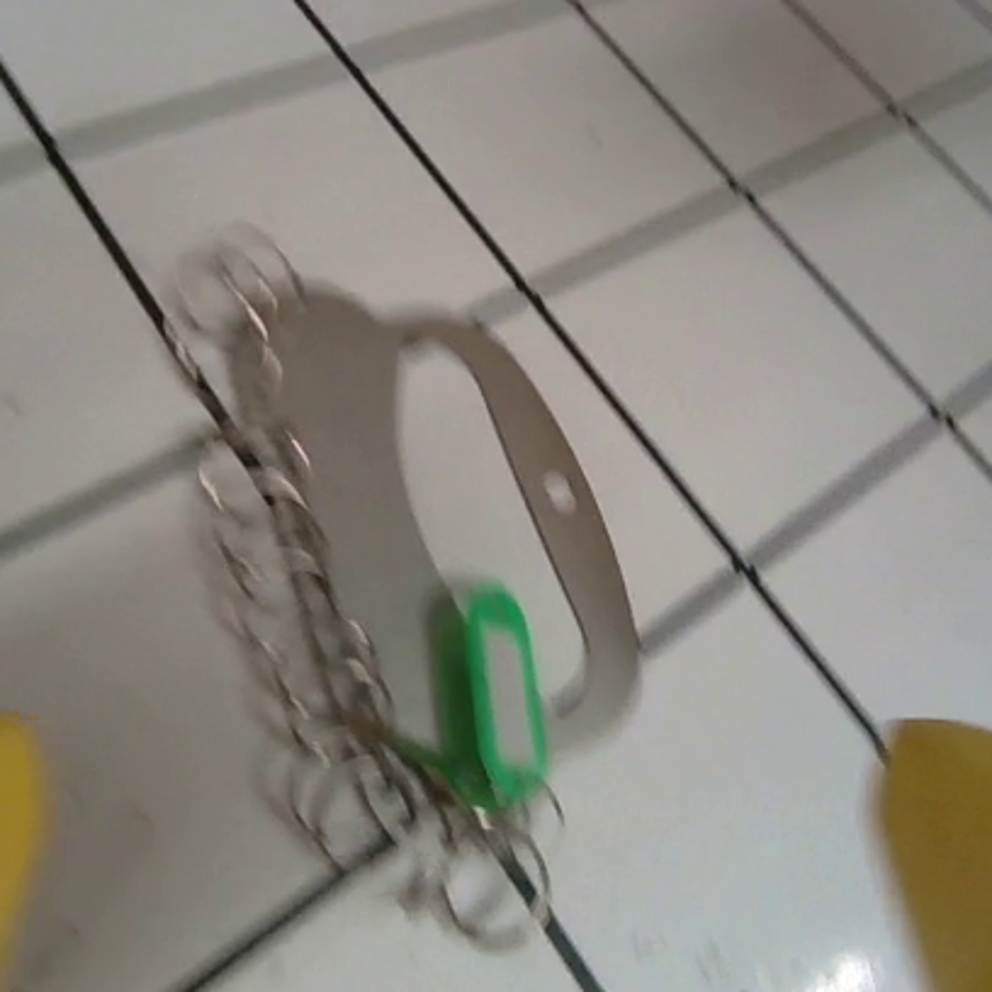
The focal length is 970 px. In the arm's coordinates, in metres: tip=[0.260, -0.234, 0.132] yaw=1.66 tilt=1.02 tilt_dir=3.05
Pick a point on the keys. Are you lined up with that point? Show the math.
Keys: pixel (492, 689)
Going straight down, the gripper lands at: (285, 876)
Offset right in the image ~ 0.042 m
Offset up in the image ~ 0.038 m
Image right, in the arm's axes = (cos(yaw), sin(yaw)) = (cos(1.66), sin(1.66)) = (-0.089, 0.996)
Image up, in the arm's axes = (-sin(yaw), cos(yaw)) = (-0.996, -0.089)
Move = offset right * image right + offset up * image up = 0.042 * (-0.089, 0.996) + 0.038 * (-0.996, -0.089) = (-0.042, 0.038) m
Goal = tip + move = (0.260, -0.234) + (-0.042, 0.038) = (0.218, -0.196) m
Length of the move = sqrt((-0.042)**2 + 0.038**2) = 0.057 m
Lined up (within 0.02 m)? 0.057 >= 0.02, so no
